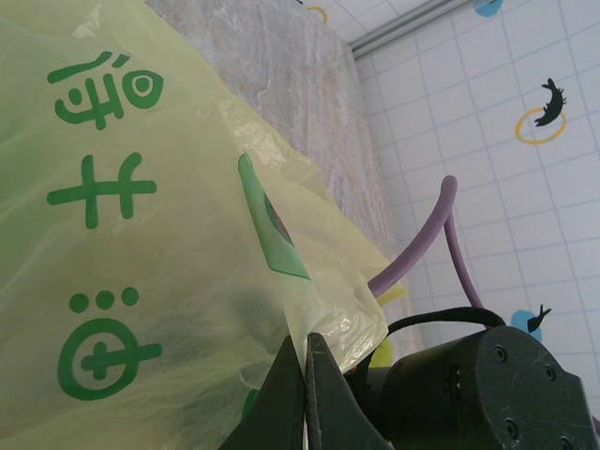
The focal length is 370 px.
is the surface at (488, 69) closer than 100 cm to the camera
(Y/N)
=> Y
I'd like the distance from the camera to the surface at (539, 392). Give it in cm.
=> roughly 14.4 cm
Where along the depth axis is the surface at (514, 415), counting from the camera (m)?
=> roughly 0.132 m
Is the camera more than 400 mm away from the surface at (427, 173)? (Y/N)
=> Y
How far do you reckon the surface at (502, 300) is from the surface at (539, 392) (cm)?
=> roughly 65.6 cm
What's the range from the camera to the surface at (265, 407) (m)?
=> roughly 0.061 m
